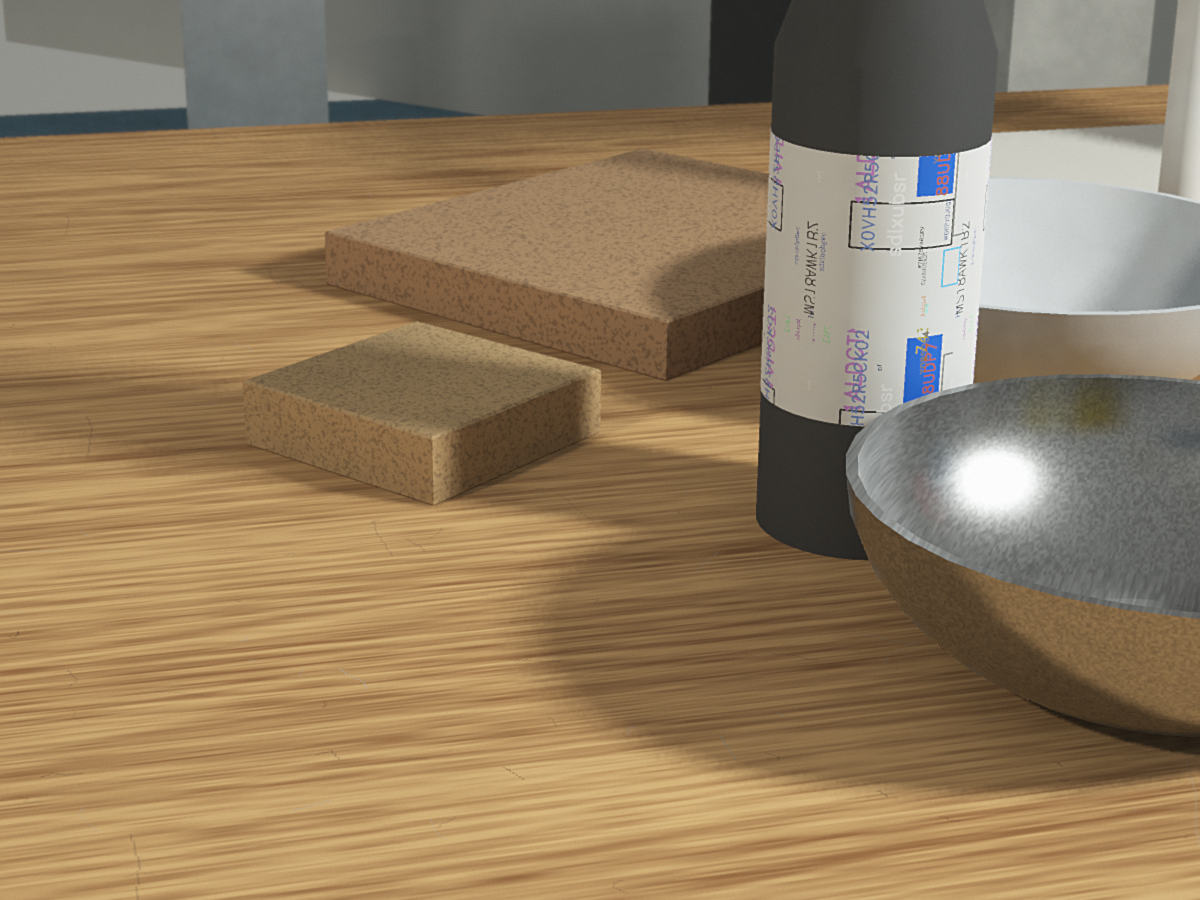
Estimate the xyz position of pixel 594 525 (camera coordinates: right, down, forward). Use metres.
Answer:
(-0.002, 0.022, 0.612)

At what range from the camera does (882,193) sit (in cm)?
55.3

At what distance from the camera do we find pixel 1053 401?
58.4 cm

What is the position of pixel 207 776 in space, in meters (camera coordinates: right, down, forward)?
(-0.089, 0.074, 0.476)

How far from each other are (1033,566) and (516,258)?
0.288 metres

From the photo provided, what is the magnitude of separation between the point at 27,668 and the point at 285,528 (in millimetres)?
103

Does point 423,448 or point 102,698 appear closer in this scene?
point 102,698

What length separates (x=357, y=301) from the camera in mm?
815

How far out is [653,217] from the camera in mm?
850

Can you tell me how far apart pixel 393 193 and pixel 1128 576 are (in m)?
0.492

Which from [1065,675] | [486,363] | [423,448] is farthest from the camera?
[486,363]

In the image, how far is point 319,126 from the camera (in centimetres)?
110.3

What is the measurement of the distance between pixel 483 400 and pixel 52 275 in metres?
0.275

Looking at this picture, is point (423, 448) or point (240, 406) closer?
point (423, 448)

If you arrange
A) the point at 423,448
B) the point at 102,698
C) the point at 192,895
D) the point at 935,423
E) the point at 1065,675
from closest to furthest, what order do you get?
the point at 192,895 → the point at 1065,675 → the point at 102,698 → the point at 935,423 → the point at 423,448

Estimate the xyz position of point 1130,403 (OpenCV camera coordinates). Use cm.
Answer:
(14.7, -1.3, 58.5)

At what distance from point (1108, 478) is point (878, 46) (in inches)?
5.45

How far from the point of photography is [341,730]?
0.496m

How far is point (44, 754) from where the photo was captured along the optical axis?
48.4cm

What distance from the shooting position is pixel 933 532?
559 millimetres

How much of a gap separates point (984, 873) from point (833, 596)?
5.40 inches

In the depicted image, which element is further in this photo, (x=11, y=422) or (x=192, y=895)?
(x=11, y=422)

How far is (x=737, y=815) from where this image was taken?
18.19 inches
